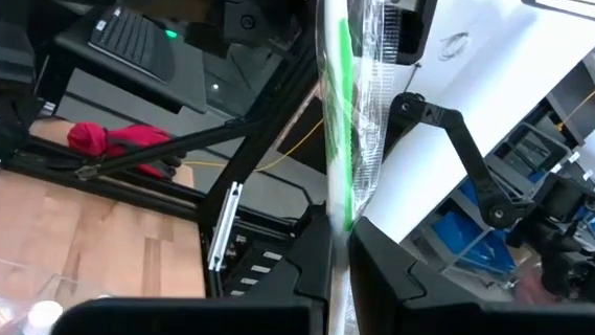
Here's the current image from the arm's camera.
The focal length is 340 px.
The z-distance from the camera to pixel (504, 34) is nine feet.
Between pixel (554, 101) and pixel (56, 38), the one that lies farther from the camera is pixel (554, 101).
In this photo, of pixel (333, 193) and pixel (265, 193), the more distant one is pixel (265, 193).
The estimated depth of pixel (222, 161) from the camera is nine feet.
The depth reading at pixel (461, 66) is ten feet.
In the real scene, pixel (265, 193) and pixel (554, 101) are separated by thirteen feet, point to point.
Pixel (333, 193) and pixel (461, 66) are eleven feet apart.
